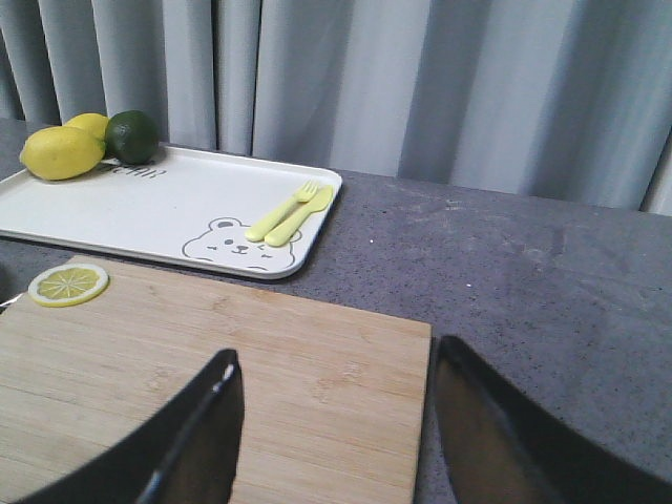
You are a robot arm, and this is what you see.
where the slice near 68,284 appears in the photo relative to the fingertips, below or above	above
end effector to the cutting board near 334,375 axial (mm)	209
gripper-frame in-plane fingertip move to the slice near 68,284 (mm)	223 left / 114 down
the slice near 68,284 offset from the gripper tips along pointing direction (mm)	290
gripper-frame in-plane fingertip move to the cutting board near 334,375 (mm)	3 left / 145 down
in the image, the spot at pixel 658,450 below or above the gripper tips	below
